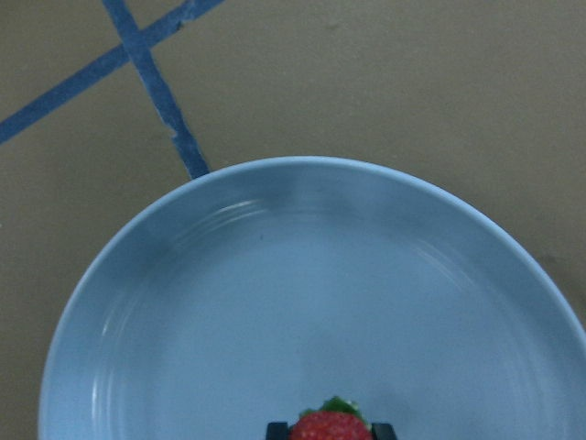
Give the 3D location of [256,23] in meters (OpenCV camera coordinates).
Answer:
(-0.016, -0.083, 0.181)

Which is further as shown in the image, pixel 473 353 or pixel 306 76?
pixel 306 76

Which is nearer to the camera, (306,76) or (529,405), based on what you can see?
(529,405)

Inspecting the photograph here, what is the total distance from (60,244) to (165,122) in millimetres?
73

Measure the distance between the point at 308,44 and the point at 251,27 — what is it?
1.03 inches

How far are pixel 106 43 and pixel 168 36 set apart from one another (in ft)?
0.100

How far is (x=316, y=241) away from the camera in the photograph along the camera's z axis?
16.8 centimetres

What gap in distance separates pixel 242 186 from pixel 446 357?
9.9 centimetres

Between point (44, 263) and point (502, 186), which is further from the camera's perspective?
point (44, 263)

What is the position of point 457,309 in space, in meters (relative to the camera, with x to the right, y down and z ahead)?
(0.060, 0.034, 0.157)

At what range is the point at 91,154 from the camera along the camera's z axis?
7.53 inches

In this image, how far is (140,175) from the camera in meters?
0.187

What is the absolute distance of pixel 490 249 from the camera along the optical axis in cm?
14.0

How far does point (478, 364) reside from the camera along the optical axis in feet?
0.510

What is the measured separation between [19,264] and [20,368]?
4.7cm

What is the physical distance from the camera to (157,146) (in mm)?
186

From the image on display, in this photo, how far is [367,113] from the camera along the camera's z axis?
6.71 inches

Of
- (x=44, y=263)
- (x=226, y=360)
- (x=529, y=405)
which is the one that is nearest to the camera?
(x=529, y=405)

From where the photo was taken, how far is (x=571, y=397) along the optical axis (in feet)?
0.453

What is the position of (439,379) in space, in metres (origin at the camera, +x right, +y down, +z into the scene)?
(0.054, 0.060, 0.158)

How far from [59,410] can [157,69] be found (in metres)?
0.146

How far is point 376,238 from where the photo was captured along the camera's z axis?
6.41 inches

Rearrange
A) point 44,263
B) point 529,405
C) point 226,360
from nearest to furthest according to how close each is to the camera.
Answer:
point 529,405 < point 226,360 < point 44,263
